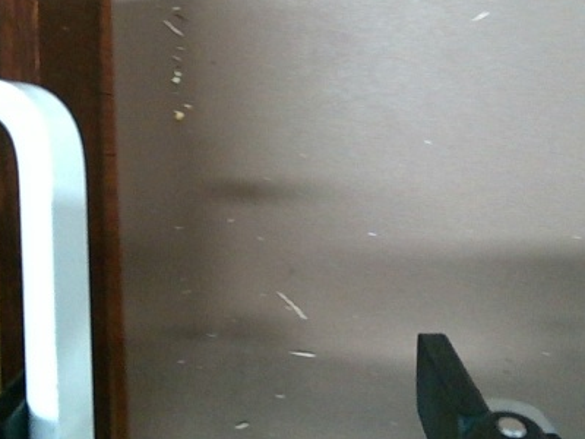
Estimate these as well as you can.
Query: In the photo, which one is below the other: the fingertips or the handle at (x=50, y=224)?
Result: the fingertips
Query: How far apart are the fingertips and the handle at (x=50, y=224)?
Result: approx 7.9 cm
